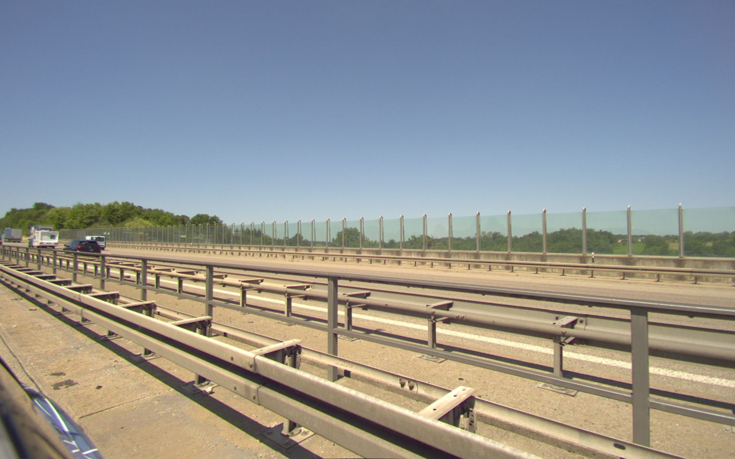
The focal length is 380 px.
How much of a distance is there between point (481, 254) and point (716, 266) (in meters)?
10.9

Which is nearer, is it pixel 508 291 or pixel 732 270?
pixel 508 291

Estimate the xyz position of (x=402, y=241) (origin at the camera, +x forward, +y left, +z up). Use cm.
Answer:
(2815, -301, -98)

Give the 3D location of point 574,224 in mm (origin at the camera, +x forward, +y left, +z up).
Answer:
(20796, -11572, 179)

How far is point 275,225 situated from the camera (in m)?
39.1

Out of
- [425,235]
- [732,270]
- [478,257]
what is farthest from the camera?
[425,235]

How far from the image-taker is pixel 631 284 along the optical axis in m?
17.4

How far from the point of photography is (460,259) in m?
24.4

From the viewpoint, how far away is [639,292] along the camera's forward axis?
13.7m

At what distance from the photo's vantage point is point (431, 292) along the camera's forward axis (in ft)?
40.3

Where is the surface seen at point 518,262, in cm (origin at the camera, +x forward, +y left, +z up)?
(2125, -874, -185)

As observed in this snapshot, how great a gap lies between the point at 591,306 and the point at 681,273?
10.6 m

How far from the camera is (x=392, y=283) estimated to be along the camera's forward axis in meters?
15.0

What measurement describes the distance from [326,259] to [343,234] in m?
2.89

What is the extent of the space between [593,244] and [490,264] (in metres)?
5.33

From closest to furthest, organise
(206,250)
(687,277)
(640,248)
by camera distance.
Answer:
1. (687,277)
2. (640,248)
3. (206,250)

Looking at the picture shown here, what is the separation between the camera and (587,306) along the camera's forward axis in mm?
9715

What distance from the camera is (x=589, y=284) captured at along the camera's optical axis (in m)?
17.2

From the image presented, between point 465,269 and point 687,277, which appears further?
point 465,269

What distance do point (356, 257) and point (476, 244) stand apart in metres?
9.26

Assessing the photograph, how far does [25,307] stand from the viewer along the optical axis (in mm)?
7717

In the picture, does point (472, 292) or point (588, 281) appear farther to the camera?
point (588, 281)

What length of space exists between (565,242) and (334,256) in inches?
661
